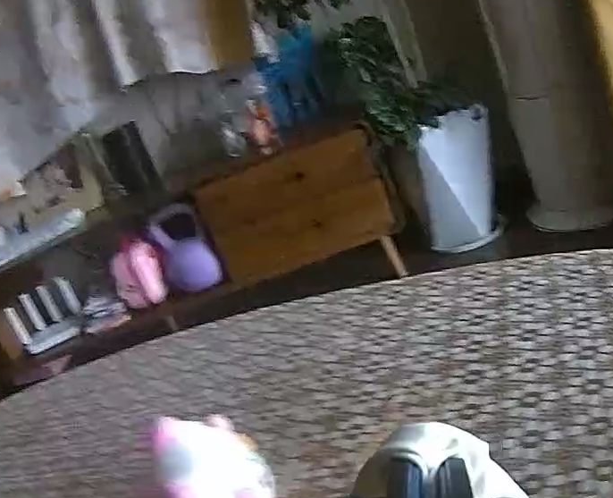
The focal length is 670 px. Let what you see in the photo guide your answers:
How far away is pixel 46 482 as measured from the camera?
65.7cm

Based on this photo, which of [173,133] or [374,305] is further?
[173,133]

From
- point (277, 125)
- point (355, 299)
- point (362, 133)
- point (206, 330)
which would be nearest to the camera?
point (355, 299)

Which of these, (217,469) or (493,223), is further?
(493,223)

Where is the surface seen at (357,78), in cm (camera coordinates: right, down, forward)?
(13.5, -48.7, 185.7)

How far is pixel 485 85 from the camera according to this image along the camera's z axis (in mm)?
1835

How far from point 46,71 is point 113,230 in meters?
0.551

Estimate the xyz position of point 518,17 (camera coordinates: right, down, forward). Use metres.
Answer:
(0.517, -0.603, 1.570)

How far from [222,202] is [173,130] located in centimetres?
43.4

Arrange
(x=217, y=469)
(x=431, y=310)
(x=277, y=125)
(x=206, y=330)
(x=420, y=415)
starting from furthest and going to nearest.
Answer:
1. (x=277, y=125)
2. (x=206, y=330)
3. (x=431, y=310)
4. (x=420, y=415)
5. (x=217, y=469)

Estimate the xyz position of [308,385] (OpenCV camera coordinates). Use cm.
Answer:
(0.1, 13.0, 63.1)

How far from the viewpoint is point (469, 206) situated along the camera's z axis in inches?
73.33

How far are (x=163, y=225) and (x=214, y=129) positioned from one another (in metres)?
0.325

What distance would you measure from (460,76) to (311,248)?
2.134ft

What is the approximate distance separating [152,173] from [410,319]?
161.0 centimetres

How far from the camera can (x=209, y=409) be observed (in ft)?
2.173

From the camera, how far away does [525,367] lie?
518 millimetres

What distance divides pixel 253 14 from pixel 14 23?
79.4 centimetres

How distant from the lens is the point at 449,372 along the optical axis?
0.558 metres

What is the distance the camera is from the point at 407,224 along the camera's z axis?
200.3 cm

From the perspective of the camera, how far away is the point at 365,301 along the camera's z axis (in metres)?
0.747

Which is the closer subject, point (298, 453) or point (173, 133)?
point (298, 453)

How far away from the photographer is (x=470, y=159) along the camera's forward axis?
71.55 inches
